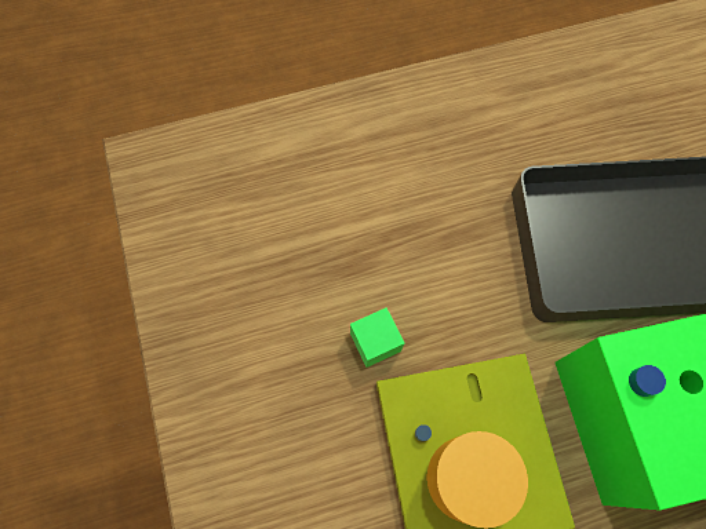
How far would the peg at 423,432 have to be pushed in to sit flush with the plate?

about 0.8 centimetres

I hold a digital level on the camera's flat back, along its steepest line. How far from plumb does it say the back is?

about 70°

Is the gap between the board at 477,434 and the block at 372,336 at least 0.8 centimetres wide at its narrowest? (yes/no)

yes

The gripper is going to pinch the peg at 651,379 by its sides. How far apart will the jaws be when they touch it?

about 1.6 centimetres

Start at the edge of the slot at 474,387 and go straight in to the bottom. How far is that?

about 0.4 centimetres

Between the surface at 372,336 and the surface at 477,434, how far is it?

about 9.1 centimetres

